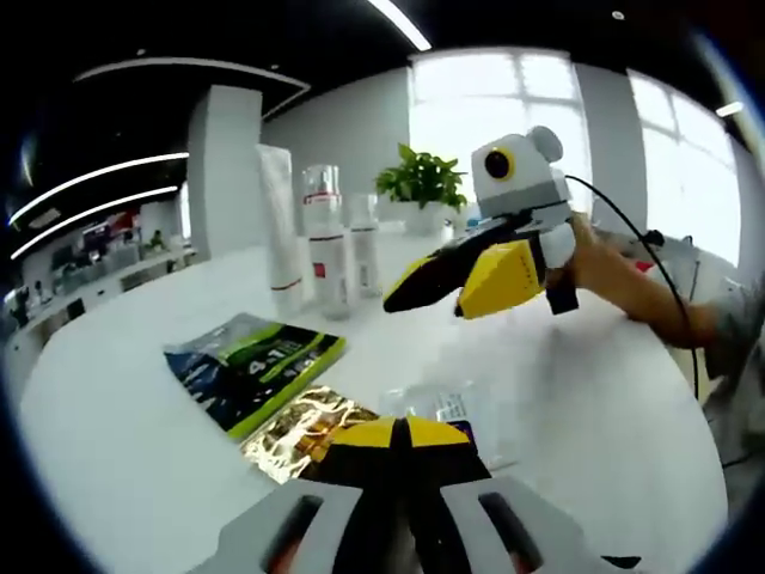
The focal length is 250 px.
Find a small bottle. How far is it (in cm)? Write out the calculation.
Location: (323, 215)
Edge pixels: (308, 244), (344, 240)
Apparent span = sqrt((344 - 308)^2 + (244 - 240)^2) = 36 px
Physical span ≈ 3.4 cm
Distance from the camera = focal length * physical span / apparent span = 250 * 3.4 / 36 = 23.6 cm
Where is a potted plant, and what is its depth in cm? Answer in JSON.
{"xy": [423, 184], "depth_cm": 87.5}
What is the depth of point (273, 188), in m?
0.214
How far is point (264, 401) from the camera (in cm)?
13.5
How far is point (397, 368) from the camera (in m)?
0.174
